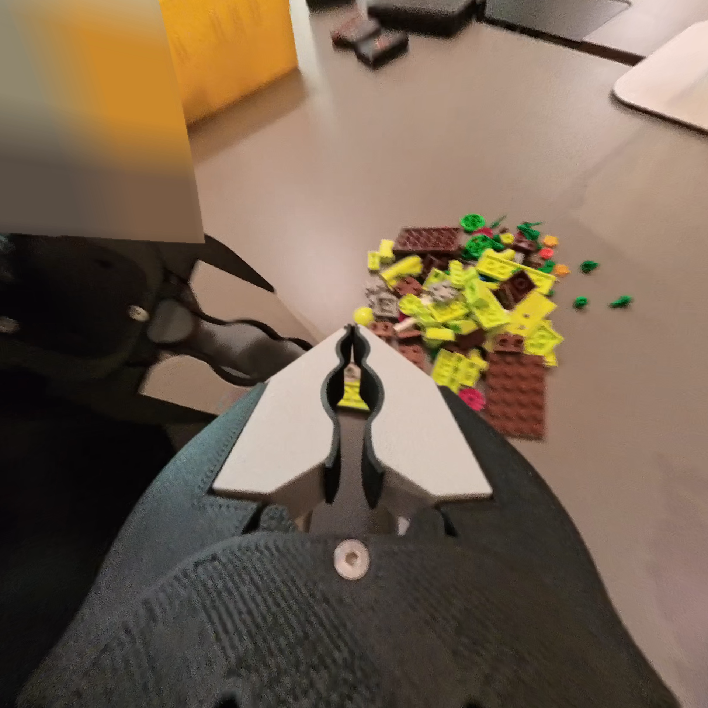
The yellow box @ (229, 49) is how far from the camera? about 13.2 inches
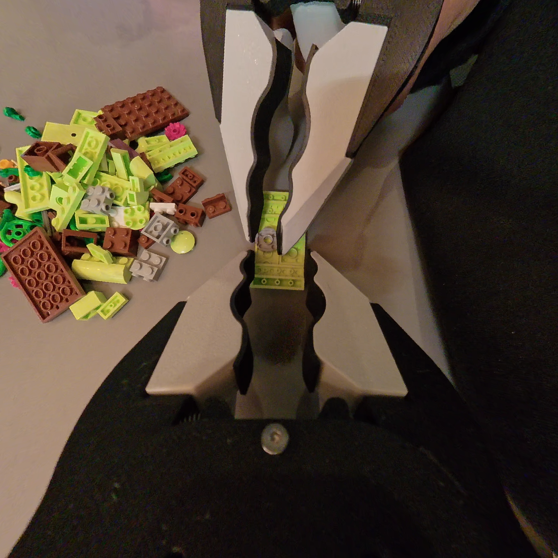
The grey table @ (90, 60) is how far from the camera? about 7.4 inches
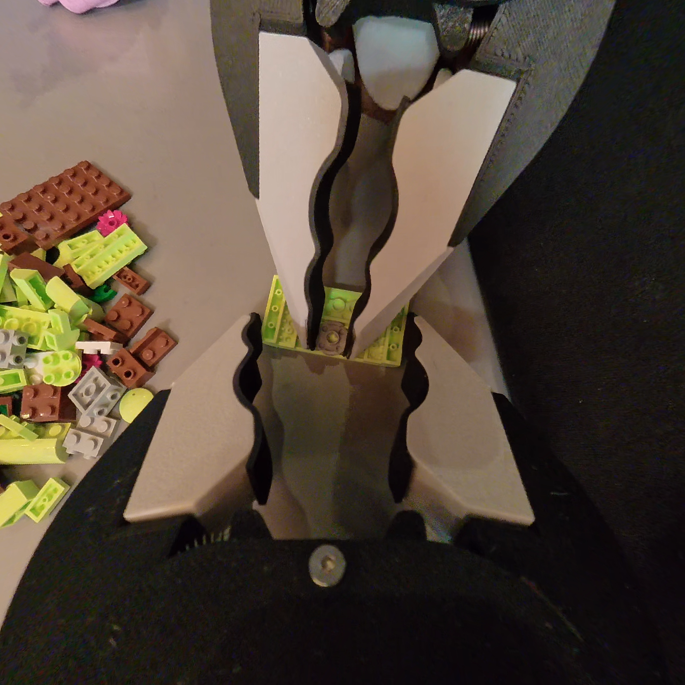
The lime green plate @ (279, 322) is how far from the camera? about 5.6 inches
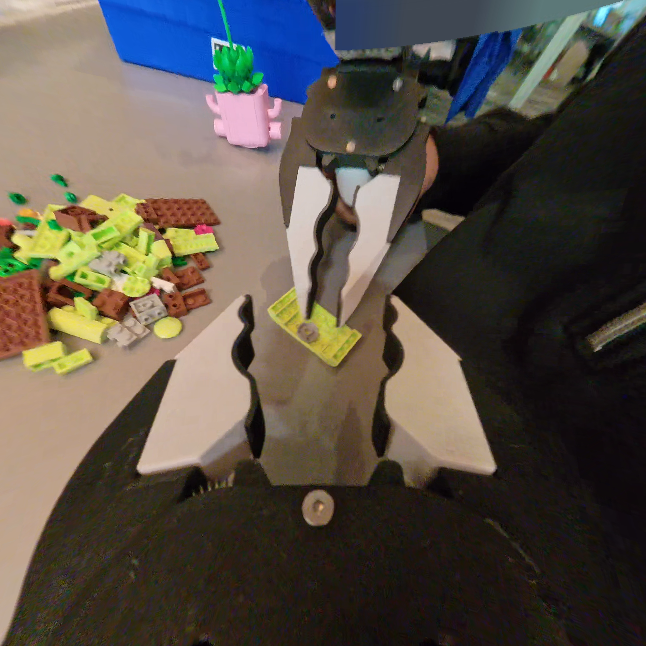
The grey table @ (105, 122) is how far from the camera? about 10.8 inches
